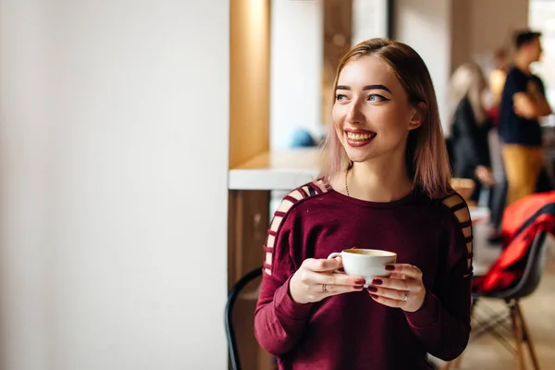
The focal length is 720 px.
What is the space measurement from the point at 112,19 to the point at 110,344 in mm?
795

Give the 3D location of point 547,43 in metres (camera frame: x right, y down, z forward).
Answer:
(3.70, -1.93, 9.89)

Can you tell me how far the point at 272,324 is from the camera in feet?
4.48

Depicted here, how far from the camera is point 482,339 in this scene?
3.61m

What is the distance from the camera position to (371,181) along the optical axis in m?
1.37

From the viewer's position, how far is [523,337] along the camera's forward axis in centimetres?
340

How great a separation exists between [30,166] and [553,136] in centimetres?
730

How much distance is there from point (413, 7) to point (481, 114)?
208 cm

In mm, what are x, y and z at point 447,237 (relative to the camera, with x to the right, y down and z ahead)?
(326, 101, 1388)

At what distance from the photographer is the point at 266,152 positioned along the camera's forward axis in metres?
3.04

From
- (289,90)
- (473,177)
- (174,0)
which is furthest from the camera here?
(289,90)

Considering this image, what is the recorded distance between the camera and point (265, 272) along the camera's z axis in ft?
4.66

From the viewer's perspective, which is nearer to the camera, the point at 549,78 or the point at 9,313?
the point at 9,313

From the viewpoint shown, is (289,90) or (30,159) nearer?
(30,159)

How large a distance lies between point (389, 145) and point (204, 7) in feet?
2.09

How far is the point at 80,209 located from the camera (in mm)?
1767

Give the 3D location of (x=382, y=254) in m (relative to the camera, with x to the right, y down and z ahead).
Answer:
(0.17, 0.12, 1.20)

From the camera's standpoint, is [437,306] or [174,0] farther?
[174,0]

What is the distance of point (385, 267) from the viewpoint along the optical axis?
116cm

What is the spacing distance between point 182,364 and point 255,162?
0.64 meters

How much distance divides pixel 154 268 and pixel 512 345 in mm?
2388

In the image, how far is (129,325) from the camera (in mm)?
1786

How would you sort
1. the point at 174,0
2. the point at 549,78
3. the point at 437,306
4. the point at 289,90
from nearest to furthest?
the point at 437,306
the point at 174,0
the point at 289,90
the point at 549,78
